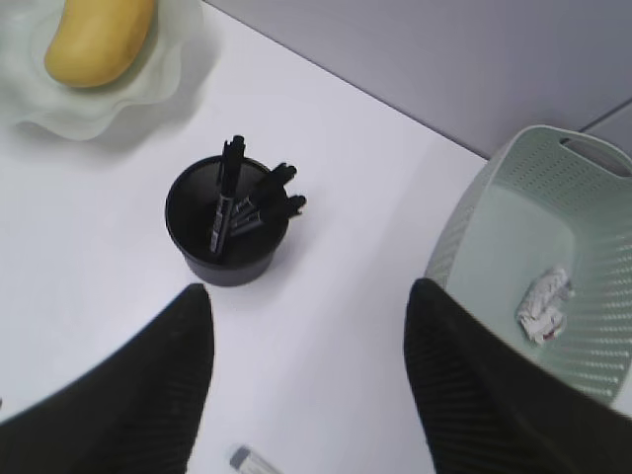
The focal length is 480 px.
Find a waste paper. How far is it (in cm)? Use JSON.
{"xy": [543, 299], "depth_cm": 43.2}
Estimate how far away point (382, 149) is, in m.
0.464
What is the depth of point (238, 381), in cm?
39.4
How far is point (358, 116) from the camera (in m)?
0.468
